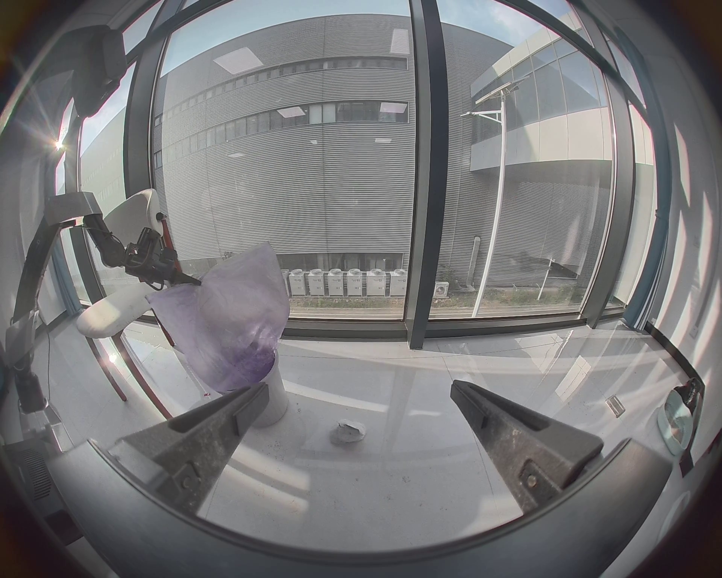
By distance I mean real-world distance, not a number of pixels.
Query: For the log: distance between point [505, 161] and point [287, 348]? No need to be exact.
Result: Approximately 134 cm
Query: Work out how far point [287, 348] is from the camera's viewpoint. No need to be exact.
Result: Approximately 90 cm
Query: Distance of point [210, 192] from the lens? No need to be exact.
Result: Approximately 74 cm
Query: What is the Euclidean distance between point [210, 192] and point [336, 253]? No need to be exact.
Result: Approximately 70 cm
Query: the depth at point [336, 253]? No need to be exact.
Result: Approximately 87 cm
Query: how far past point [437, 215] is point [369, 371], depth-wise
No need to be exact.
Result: Approximately 15 cm
